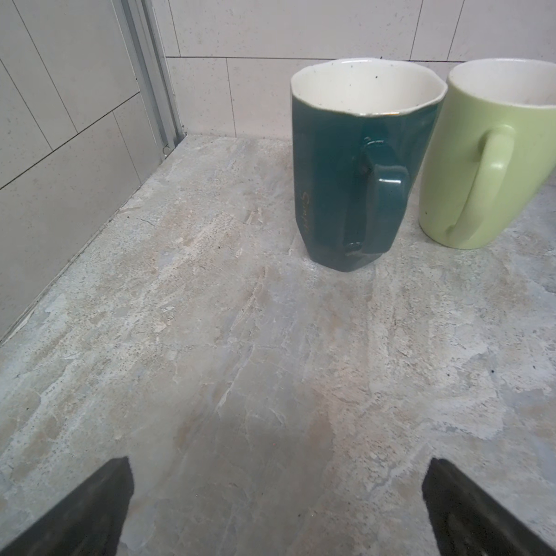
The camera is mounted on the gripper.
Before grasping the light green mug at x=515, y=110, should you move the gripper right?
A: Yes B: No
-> A: Yes
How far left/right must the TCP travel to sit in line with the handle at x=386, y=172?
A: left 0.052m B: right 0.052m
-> B: right 0.052m
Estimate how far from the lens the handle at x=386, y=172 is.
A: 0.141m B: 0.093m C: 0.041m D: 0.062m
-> A: 0.141m
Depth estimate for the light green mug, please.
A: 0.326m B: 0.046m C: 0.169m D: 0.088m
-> C: 0.169m
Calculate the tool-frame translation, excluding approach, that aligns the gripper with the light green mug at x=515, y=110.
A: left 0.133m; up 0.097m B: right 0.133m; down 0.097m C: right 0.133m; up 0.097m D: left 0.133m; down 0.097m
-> C: right 0.133m; up 0.097m
